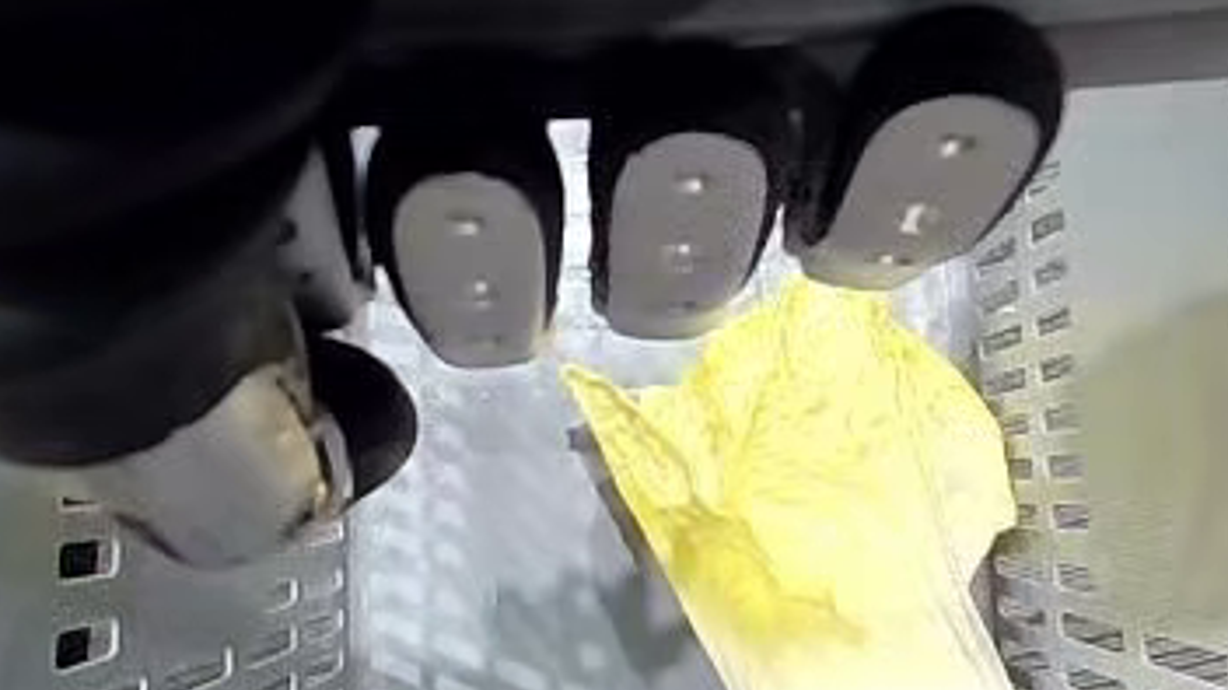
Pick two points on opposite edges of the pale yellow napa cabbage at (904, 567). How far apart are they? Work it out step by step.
True size ≈ 9.2 cm
Edges: (715, 664), (1012, 513)
Size in the image = sqrt((1012 - 715)^2 + (664 - 513)^2) = 333 px
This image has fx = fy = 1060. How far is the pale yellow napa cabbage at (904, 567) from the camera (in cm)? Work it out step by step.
Depth = focal length * true size / size in the image = 1060 * 9.2 / 333 = 29.3 cm
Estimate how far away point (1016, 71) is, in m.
0.075
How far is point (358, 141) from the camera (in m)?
0.092
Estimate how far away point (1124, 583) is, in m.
0.242
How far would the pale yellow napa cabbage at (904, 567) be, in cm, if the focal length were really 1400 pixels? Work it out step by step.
Depth = focal length * true size / size in the image = 1400 * 9.2 / 333 = 38.7 cm
